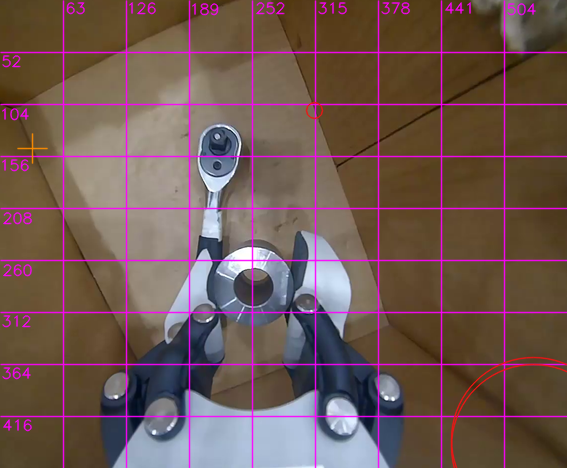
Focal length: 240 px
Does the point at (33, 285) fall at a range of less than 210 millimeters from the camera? Yes.
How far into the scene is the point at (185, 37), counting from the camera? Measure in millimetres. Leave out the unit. 170
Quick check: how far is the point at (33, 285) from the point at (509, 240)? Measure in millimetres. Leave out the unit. 233
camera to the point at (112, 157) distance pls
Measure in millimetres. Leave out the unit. 176
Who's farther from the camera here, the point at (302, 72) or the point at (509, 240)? point at (302, 72)
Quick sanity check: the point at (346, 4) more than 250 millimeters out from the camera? No.
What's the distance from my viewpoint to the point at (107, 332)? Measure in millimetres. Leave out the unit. 171
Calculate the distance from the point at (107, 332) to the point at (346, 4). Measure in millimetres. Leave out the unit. 255
